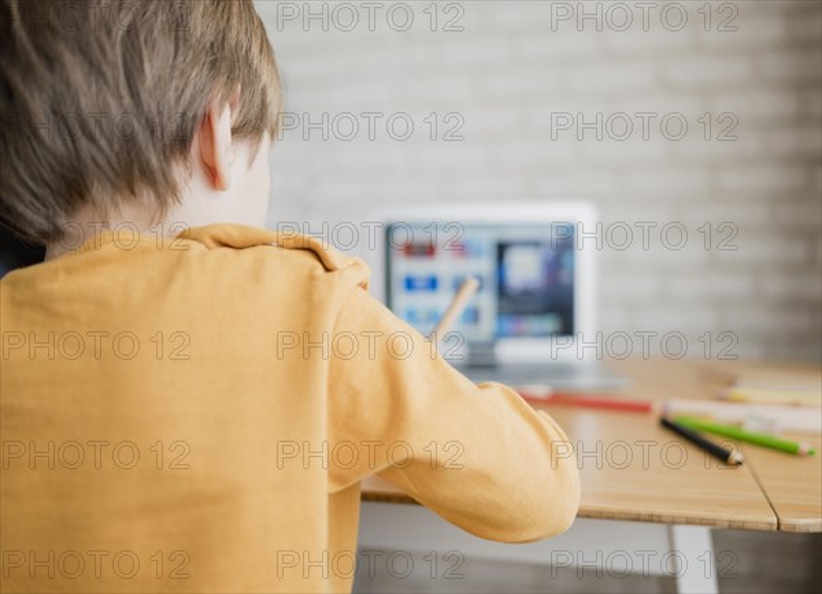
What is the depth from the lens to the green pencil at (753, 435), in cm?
88.9
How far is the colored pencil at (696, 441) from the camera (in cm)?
85.1
